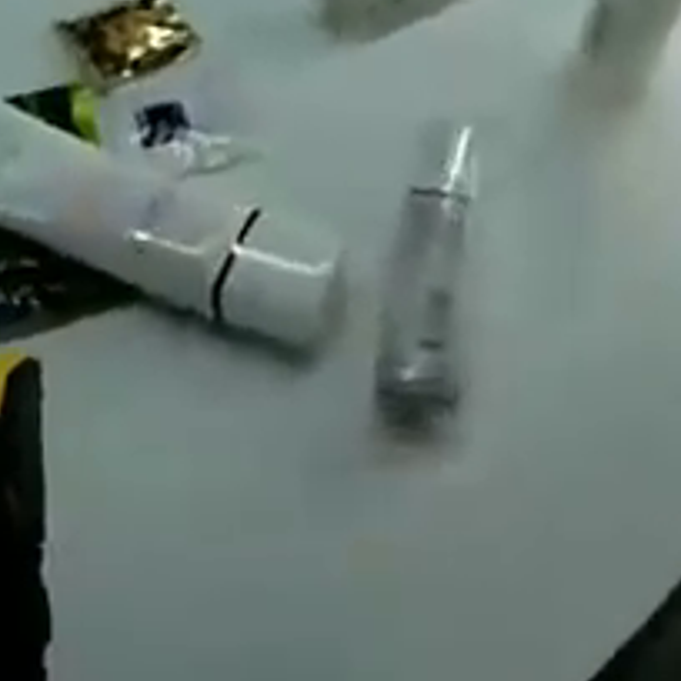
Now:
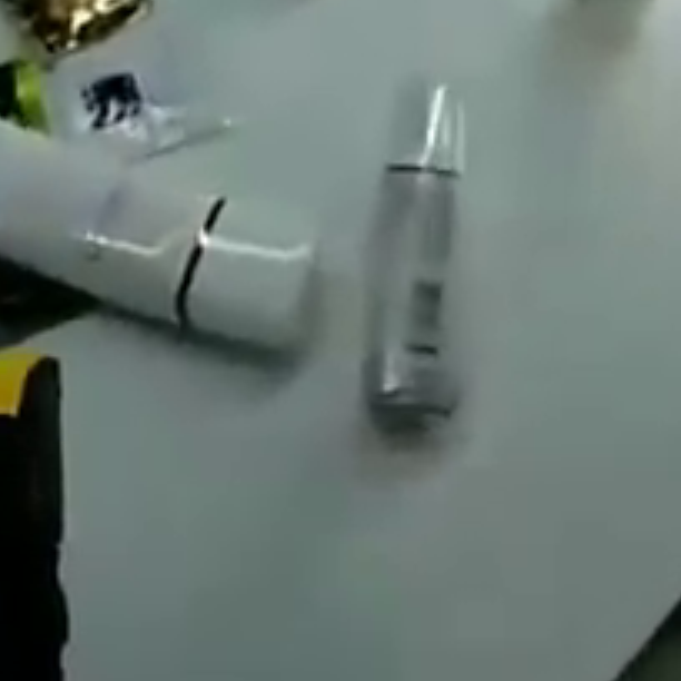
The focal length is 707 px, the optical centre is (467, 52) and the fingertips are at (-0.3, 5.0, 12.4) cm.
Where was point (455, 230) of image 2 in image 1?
[468, 248]
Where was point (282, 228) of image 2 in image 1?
[309, 241]
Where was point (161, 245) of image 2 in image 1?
[201, 246]
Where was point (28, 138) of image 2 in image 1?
[81, 149]
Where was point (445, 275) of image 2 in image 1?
[458, 286]
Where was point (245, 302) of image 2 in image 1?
[274, 302]
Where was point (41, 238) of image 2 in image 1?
[90, 234]
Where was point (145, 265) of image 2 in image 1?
[186, 261]
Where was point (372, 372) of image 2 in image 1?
[386, 368]
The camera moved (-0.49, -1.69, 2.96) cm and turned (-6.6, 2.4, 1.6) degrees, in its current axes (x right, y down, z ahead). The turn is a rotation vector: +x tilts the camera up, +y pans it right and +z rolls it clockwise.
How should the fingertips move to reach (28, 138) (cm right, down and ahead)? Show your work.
Same point in image 1: (81, 149)
Lens distortion: large, but it has little effect on this depth
With the camera's turn undone = (81, 149) rotated by (6.6, -2.4, -1.6) degrees = (48, 80)
Disparity in y = 80 - 138 = -58 px
Pixels from centre = 80 - 52 = 28 px
Depth = (focal length * move down - pixels from centre * move ahead) / disparity = (707 * (-1.69) - 28 * 2.96) / (-58) = (-1194.83 - 82.88) / (-58) = -1277.71 / (-58) = 22.0 cm
Right of the camera ≈ -16.0 cm
Down from the camera ≈ 3.1 cm
From the fingertips = (right, down, depth) - fingertips = (-16.0, 3.1, 22.0) - (-0.3, 5.0, 12.4) = (-15.7, -1.9, 9.6) cm
Between the fingers? no
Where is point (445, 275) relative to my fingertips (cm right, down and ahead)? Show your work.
Same point in image 1: (458, 286)
Lens distortion: small
With the camera's turn undone = (458, 286) rotated by (6.6, -2.4, -1.6) degrees = (434, 199)
Disparity in y = 199 - 275 = -76 px
Pixels from centre = 199 - 52 = 147 px
Depth = (focal length * move down - pixels from centre * move ahead) / disparity = (707 * (-1.69) - 147 * 2.96) / (-76) = (-1194.83 - 435.12) / (-76) = -1629.95 / (-76) = 21.4 cm
Right of the camera ≈ -0.7 cm
Down from the camera ≈ 7.0 cm
From the fingertips = (right, down, depth) - fingertips = (-0.7, 7.0, 21.4) - (-0.3, 5.0, 12.4) = (-0.4, 2.0, 9.0) cm
Between the fingers? no
